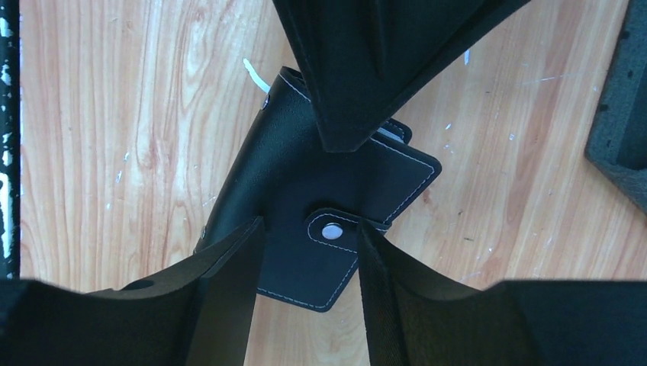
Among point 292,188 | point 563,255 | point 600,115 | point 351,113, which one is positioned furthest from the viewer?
point 563,255

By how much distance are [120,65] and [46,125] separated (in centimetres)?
4.6

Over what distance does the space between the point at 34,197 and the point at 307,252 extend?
0.446 feet

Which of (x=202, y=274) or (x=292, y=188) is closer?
(x=202, y=274)

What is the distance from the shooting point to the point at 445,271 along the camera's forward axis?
7.89 inches

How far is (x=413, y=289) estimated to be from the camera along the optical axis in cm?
6.9

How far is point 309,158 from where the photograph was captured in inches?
5.35

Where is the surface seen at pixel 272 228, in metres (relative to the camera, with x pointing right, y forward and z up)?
(-0.022, 0.150, -0.022)

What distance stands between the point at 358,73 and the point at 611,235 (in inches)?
8.79

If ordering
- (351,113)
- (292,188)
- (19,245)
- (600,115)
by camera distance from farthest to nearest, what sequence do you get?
(600,115) > (19,245) > (292,188) > (351,113)

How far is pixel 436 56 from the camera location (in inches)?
3.46

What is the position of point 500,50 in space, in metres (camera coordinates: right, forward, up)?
(0.097, 0.176, 0.071)

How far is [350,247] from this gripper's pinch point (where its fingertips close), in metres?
0.025

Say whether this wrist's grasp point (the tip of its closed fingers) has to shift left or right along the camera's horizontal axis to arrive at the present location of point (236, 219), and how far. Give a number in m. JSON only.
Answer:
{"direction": "left", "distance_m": 0.032}

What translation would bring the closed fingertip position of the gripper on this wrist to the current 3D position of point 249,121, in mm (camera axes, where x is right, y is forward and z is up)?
(-30, 17, 50)

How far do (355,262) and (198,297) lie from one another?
0.349ft

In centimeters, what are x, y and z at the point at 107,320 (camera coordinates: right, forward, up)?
(-2.9, 4.4, -1.9)

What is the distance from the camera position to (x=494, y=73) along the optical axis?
0.178 m

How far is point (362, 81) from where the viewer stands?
0.322 ft

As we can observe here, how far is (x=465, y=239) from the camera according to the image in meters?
0.197

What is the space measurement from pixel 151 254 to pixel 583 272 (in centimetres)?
26.8

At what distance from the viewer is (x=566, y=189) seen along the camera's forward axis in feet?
0.657

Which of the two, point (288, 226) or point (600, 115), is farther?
point (600, 115)

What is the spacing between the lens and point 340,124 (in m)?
0.112

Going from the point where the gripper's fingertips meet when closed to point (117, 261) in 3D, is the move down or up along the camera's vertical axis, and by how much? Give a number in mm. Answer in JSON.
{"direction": "down", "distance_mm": 23}

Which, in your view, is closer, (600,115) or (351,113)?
(351,113)

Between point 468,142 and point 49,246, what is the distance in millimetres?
229
